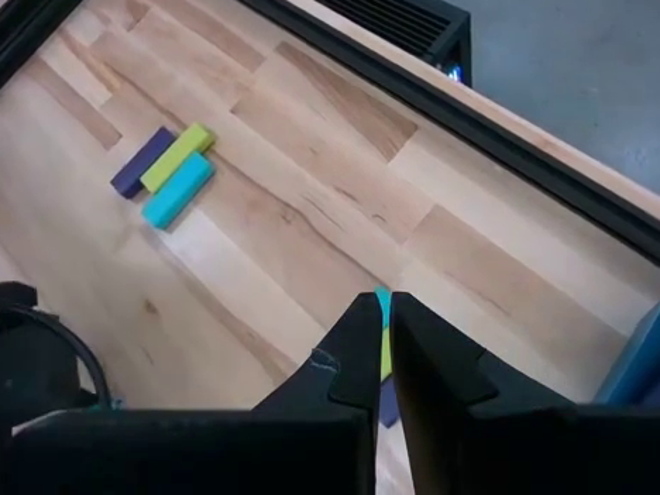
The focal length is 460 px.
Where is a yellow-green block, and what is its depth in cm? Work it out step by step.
Location: (196, 140)
Opposite edges: (147, 189), (205, 130)
Size in the image = √((205 - 147)² + (189 - 130)²) = 83 px
True size ≈ 7.7 cm
Distance = focal length × true size / size in the image = 460 × 7.7 / 83 = 42.7 cm
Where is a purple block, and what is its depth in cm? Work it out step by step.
Location: (127, 179)
Opposite edges: (119, 192), (171, 134)
Size in the image = √((171 - 119)² + (192 - 134)²) = 78 px
True size ≈ 7.4 cm
Distance = focal length × true size / size in the image = 460 × 7.4 / 78 = 43.6 cm
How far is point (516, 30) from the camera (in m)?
1.335
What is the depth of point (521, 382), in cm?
6.6
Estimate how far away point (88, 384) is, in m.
0.394
